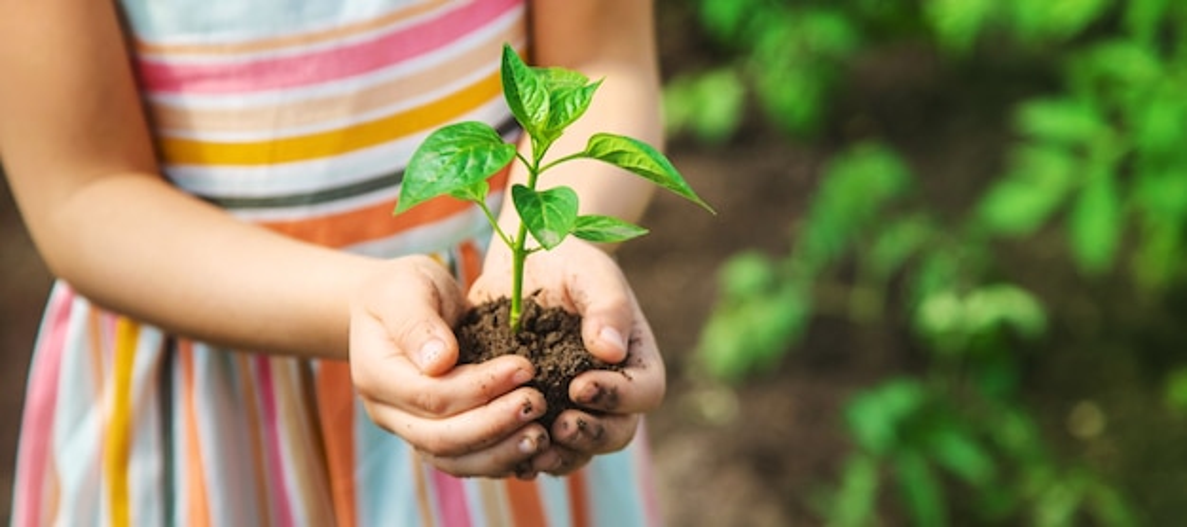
**Question:** Now determine: the plant stem at pixel 522,243 or point 88,364, which is farther from the camera?
**Answer:** Point 88,364 is further.

**Question:** Estimate how far from the lens point 296,408 is. Use m.
**Answer:** 1.147 meters, roughly.

**Question:** Does the dark soil clump lie beyond 2 meters of the camera?
**Answer:** no

**Question:** At what distance from the camera does the young plant at pixel 533,205 appear in m?
**Answer:** Roughly 0.908 meters from the viewpoint.

**Question:** How far does point 258,165 lie from the point of view of this shot in m?
**Answer:** I'd say 1.120 meters.

